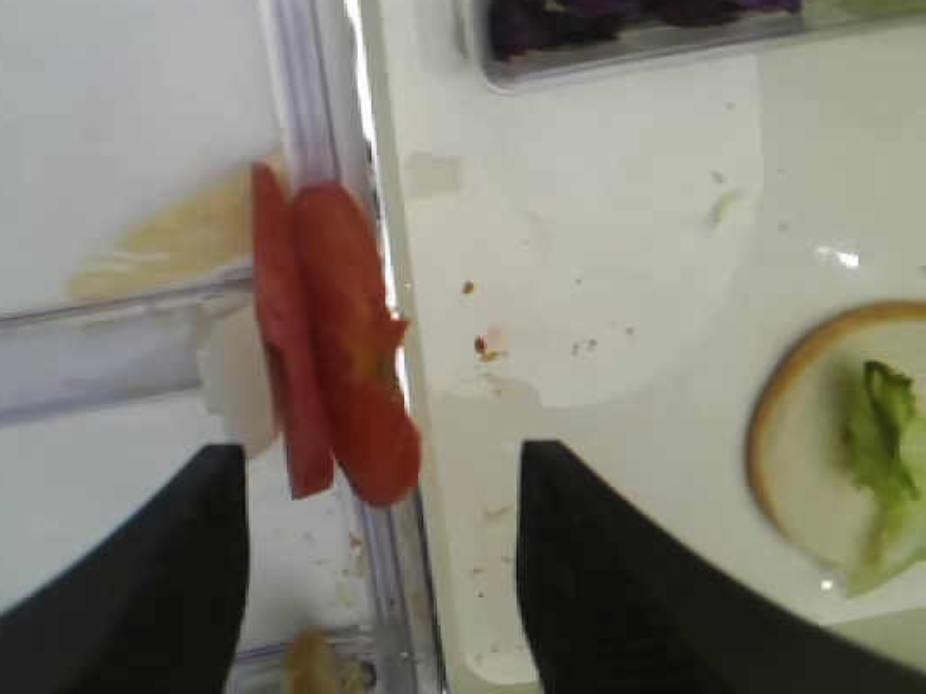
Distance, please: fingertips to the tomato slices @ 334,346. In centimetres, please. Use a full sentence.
Distance from the claw tips to the tomato slices @ 334,346 is estimated at 10.4 centimetres.
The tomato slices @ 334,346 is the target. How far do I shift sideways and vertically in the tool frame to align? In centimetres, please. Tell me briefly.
It's 1.2 centimetres left and 2.0 centimetres down.
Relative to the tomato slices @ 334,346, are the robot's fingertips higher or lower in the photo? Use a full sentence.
The robot's fingertips are lower in the photo.
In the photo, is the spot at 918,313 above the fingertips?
Yes.
